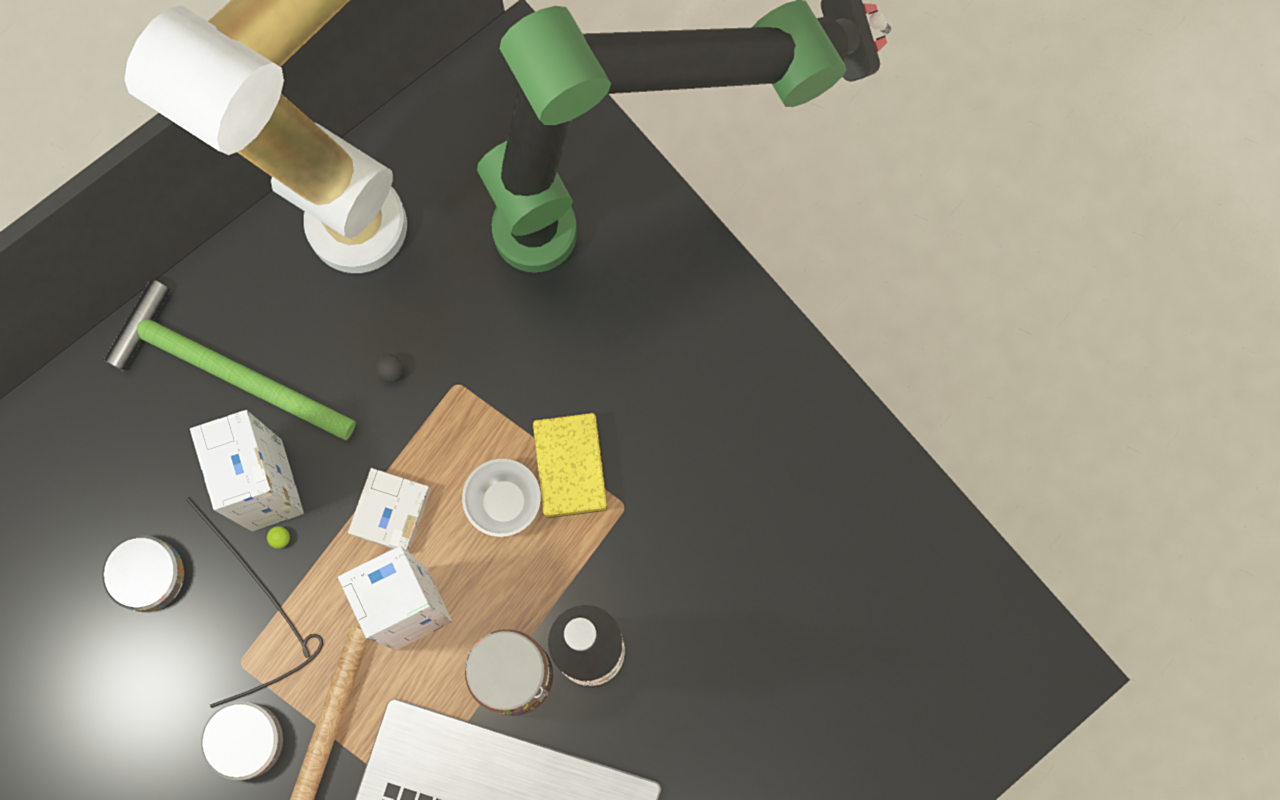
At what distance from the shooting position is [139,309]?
6.312ft

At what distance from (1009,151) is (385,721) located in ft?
5.21

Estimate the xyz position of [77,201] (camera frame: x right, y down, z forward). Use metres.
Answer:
(-0.631, -0.223, 1.839)

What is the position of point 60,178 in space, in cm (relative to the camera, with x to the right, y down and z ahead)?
(-100.9, -38.6, 285.5)

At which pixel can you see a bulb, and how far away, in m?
(879, 23), 1.889 m

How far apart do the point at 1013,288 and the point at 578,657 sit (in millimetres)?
1431

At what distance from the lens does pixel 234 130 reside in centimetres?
140.9

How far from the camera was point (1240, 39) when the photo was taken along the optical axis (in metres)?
2.89

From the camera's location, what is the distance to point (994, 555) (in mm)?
1880

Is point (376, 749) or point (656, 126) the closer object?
point (376, 749)

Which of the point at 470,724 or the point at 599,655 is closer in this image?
the point at 599,655

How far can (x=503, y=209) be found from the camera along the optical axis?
1780 mm

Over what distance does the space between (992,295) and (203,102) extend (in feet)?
5.64

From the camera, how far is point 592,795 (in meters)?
1.81

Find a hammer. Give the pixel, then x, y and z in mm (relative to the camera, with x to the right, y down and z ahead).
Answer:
[214,363], at (-496, -43, 1910)

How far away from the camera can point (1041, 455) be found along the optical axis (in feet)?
8.98

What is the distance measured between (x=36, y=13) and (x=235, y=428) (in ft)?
4.99

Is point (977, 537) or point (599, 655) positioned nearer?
point (599, 655)

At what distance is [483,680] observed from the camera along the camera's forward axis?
5.694 ft
